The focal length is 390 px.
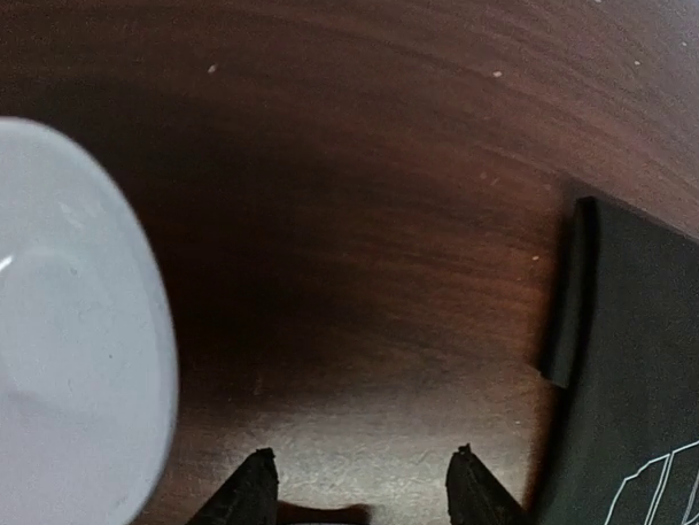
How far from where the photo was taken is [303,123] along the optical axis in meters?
0.140

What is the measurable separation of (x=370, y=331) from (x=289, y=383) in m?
0.036

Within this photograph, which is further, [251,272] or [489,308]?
[489,308]

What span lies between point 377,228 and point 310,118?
49mm

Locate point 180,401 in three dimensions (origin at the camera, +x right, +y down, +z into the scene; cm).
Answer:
(-6.2, 5.1, 12.7)

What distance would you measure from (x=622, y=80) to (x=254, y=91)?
0.740ft

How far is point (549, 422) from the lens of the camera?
0.536ft

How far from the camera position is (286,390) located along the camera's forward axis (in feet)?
0.445

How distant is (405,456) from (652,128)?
25.4cm

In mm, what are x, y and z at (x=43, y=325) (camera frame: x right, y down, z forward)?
(-109, 21, 106)

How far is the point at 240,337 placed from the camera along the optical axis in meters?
0.133

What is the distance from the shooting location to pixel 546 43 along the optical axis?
172mm

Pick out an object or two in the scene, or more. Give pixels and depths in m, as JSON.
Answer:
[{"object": "white bowl", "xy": [61, 388], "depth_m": 0.105}]

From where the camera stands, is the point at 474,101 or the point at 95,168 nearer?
the point at 95,168

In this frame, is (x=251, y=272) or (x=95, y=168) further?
(x=251, y=272)

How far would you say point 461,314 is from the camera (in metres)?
0.153

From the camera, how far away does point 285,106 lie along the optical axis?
0.139 metres

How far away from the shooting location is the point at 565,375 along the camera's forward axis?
0.153 m
